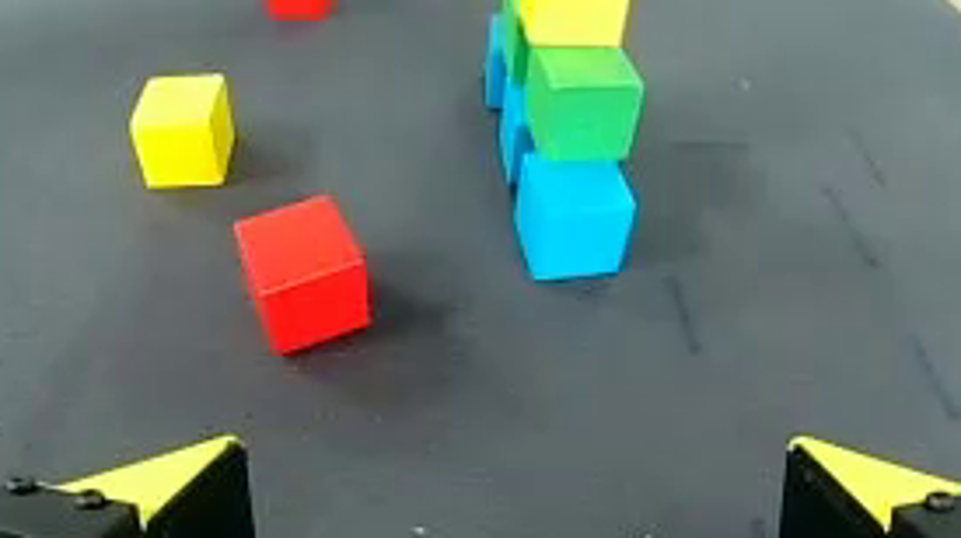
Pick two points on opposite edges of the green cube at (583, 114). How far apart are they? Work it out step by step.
Physical size ≈ 3.4 cm
Endpoints: (583, 50), (583, 158)
Size in the image = 158 − 50 = 108 px
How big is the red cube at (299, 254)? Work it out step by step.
Physical size ≈ 3.9 cm
Endpoints: (284, 206), (327, 336)
Size in the image = √((327 − 284)² + (336 − 206)²) = 137 px
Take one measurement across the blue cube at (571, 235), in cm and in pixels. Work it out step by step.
Physical size ≈ 3.6 cm
Endpoints: (566, 277), (580, 166)
Size in the image = √((580 − 566)² + (277 − 166)²) = 112 px
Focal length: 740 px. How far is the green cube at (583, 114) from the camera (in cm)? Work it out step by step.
Distance from the camera = focal length × physical size / size in the image = 740 × 3.4 / 108 = 23.3 cm
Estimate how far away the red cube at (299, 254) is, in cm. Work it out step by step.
Distance from the camera = focal length × physical size / size in the image = 740 × 3.9 / 137 = 21.1 cm
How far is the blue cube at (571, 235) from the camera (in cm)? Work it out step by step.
Distance from the camera = focal length × physical size / size in the image = 740 × 3.6 / 112 = 23.8 cm
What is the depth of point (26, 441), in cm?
16.4
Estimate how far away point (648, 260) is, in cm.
25.0
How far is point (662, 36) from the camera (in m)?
0.373
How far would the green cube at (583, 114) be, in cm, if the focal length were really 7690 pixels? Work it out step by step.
Distance from the camera = focal length × physical size / size in the image = 7690 × 3.4 / 108 = 242.1 cm
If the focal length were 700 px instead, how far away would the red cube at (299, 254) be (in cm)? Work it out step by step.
Distance from the camera = focal length × physical size / size in the image = 700 × 3.9 / 137 = 19.9 cm
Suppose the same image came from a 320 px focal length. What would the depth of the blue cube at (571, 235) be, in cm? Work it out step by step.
Distance from the camera = focal length × physical size / size in the image = 320 × 3.6 / 112 = 10.3 cm
